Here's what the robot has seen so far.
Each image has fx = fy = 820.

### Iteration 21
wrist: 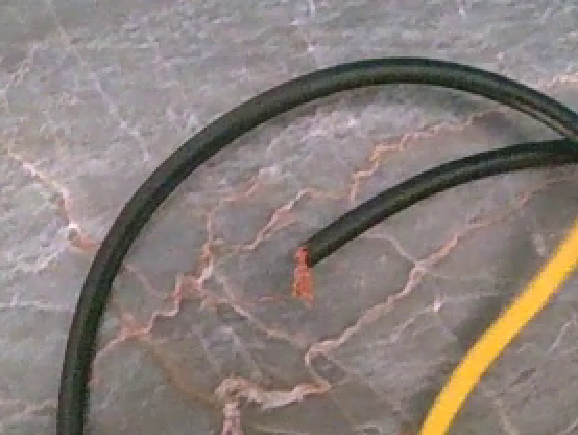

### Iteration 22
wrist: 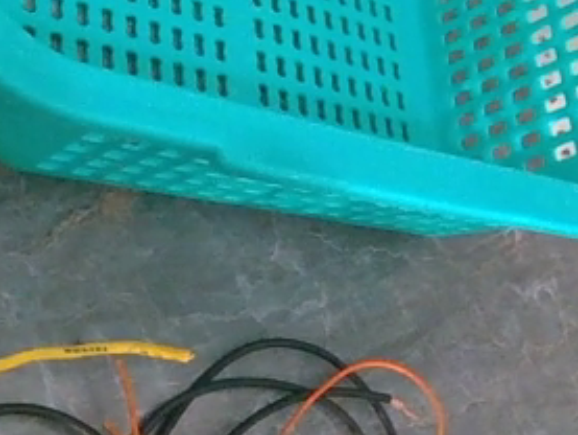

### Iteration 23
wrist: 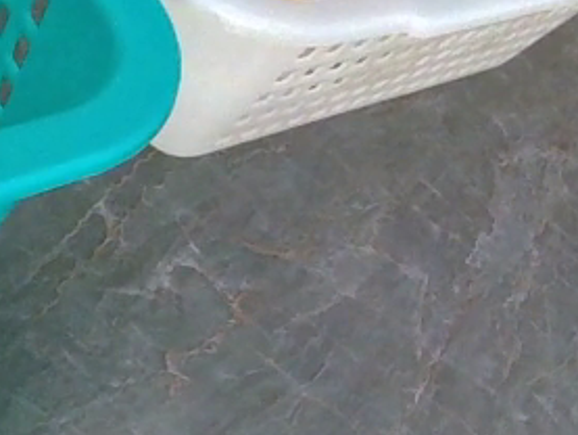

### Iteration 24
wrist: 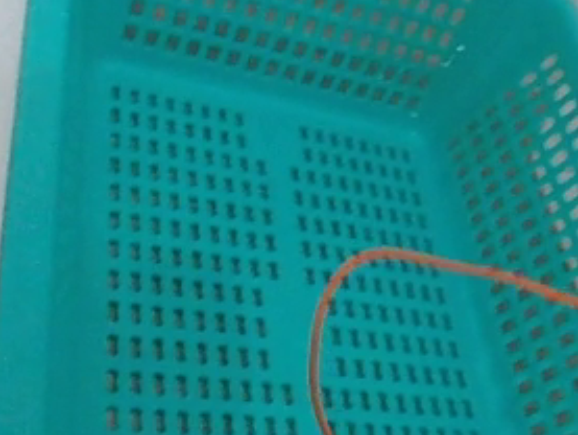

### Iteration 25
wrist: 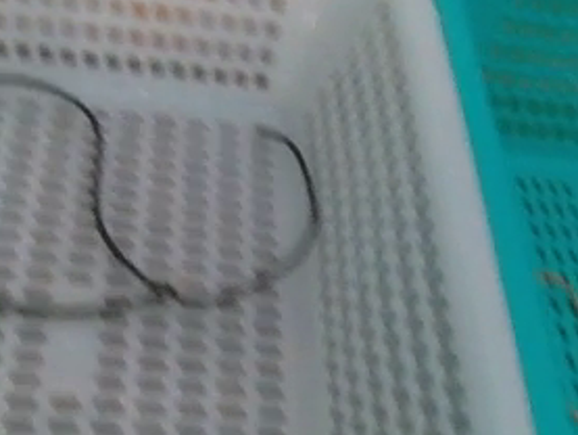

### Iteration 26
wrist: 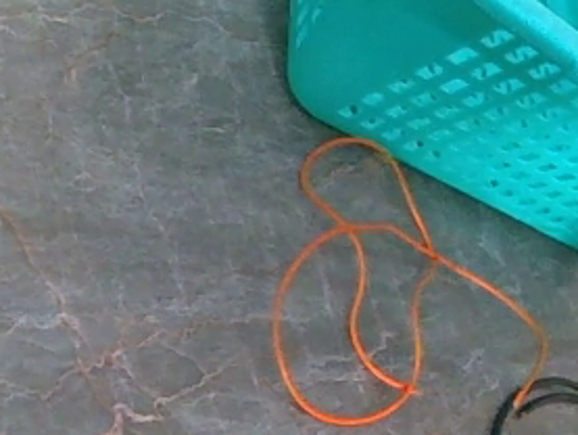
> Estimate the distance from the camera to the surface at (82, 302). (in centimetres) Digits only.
22.2
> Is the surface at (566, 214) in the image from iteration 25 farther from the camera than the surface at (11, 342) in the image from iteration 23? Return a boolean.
True
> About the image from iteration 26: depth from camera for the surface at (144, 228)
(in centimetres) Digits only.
24.5
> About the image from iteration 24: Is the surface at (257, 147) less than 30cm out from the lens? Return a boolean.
False
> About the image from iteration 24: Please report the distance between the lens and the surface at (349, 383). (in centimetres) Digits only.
34.9
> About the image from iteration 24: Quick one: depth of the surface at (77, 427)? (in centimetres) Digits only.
28.8
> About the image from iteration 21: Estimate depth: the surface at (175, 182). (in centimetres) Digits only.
10.6
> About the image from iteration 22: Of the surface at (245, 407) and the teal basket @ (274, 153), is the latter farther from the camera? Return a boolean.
False
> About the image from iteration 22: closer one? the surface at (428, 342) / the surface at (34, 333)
surface at (34, 333)
